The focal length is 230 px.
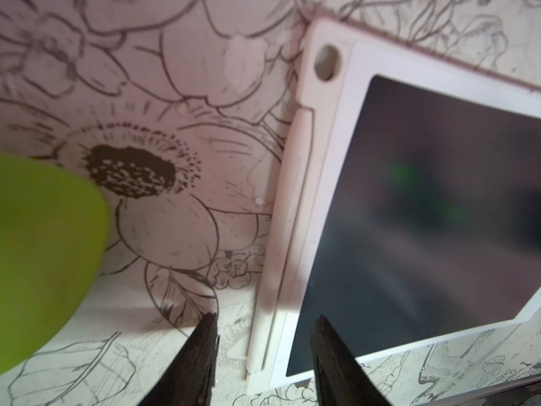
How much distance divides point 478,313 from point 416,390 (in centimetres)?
9.4

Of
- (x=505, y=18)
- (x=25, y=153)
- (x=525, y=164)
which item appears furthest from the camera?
(x=525, y=164)

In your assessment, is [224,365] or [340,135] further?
[224,365]

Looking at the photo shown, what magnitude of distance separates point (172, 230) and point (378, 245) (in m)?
0.087

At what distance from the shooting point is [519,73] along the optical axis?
3.56 inches

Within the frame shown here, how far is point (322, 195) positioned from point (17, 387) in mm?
136

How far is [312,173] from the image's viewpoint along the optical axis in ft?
0.258

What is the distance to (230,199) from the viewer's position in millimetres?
79

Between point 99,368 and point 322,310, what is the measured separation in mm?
100

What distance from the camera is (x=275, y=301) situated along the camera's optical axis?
102mm

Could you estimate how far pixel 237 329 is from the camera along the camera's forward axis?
108 mm

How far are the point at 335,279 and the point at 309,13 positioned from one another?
0.095 metres

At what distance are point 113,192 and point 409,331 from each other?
180 millimetres

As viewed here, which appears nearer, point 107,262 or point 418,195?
point 107,262

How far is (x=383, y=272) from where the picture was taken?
11.5 cm

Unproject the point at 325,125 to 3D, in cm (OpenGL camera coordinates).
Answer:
(1.7, 2.3, -7.2)

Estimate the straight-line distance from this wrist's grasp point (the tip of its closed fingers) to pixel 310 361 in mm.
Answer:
55

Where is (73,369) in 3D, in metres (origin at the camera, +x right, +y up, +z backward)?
(-0.079, -0.063, -0.091)

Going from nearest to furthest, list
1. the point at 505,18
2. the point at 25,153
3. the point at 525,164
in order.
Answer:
the point at 25,153, the point at 505,18, the point at 525,164

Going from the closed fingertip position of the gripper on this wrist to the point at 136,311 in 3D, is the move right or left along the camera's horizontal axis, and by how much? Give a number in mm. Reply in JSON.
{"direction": "left", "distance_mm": 50}

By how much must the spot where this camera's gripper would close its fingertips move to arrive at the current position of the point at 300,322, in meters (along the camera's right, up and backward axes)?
(0.016, -0.006, -0.017)

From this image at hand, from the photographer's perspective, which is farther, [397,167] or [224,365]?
[224,365]

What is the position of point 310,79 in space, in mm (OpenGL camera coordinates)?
(11, 34, -65)

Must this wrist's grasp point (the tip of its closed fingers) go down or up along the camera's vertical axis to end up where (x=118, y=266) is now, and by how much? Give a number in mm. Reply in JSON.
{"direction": "up", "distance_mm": 28}

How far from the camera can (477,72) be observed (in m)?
0.084

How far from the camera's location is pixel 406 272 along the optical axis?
4.74 inches

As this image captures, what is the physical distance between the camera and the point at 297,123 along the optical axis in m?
0.071
